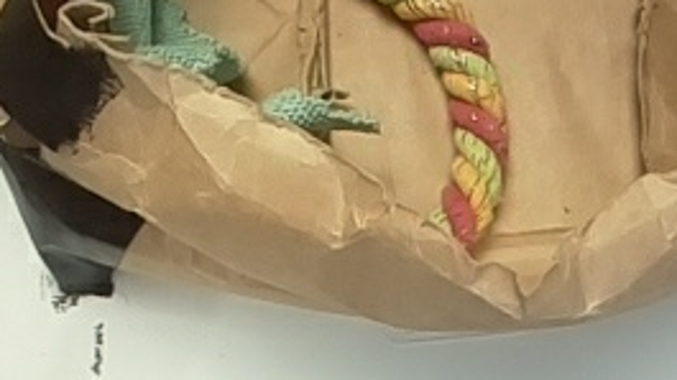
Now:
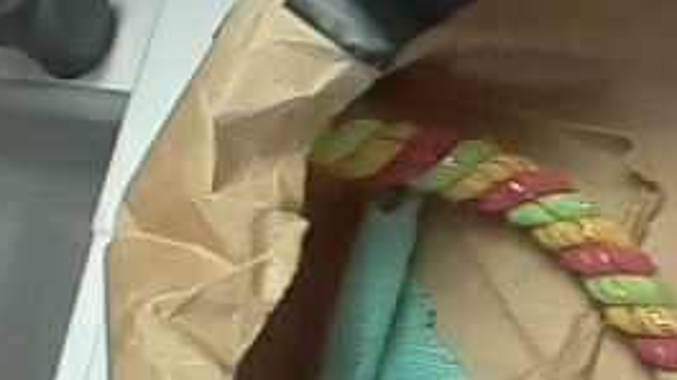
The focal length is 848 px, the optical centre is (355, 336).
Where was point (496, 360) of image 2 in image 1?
[250, 31]
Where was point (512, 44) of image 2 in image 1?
out of view
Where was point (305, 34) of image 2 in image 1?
out of view
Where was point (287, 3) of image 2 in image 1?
out of view
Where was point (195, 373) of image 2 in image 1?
out of view
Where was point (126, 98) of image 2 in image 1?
out of view
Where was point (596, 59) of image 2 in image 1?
out of view
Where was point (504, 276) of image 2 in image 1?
out of view
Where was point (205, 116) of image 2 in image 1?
out of view
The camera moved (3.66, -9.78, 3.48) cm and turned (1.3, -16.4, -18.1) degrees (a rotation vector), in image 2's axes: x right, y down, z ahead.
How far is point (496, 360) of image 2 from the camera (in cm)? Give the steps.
Match in image 1: (250, 31)
Lens distortion: small
With the camera's turn undone = (250, 31) rotated by (-1.3, 16.4, 18.1) degrees = (590, 67)
Disparity in y = 67 - 360 = -293 px
Pixels from centre = 67 - 336 = -269 px
Depth = (focal length * move down - pixels from centre * move ahead) / disparity = (848 * (-9.78) - (-269) * 3.48) / (-293) = (-8293.44 - (-936.12)) / (-293) = -7357.32 / (-293) = 25.1 cm
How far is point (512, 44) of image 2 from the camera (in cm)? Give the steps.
Match in image 1: out of view, so can't triangulate
Estimated depth: about 25.2 cm
